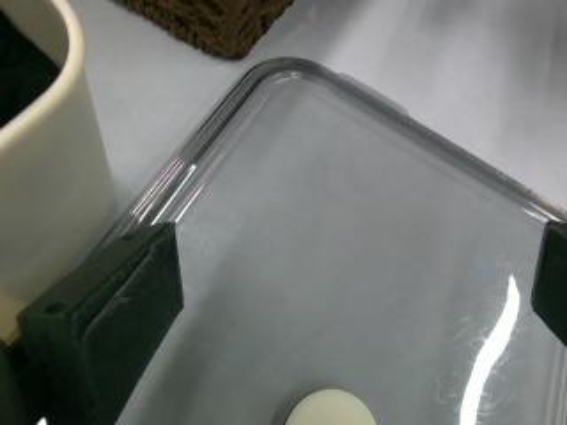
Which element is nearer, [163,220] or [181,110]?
[163,220]

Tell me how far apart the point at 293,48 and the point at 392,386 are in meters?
0.168

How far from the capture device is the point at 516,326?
16.5 cm

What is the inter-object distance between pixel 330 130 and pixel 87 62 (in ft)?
0.364

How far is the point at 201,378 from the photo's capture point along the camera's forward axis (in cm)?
13.3

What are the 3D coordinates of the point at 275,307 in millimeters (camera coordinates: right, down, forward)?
(-3, 36, 148)

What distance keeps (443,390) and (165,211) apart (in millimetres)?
131

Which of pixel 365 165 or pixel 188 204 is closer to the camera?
pixel 188 204

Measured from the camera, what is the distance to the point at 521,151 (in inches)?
8.21

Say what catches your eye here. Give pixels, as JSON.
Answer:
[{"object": "disc", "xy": [330, 413]}]

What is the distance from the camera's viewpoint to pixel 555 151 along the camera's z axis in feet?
0.703

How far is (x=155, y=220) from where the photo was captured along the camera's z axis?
15.1 centimetres

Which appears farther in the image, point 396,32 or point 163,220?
point 396,32

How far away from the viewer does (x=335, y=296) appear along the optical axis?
0.154m

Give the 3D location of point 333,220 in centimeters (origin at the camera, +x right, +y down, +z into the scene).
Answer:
(2.2, 0.3, 16.7)

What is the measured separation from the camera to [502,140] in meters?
0.208

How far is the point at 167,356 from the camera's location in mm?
134

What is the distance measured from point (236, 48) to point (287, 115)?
3.9cm
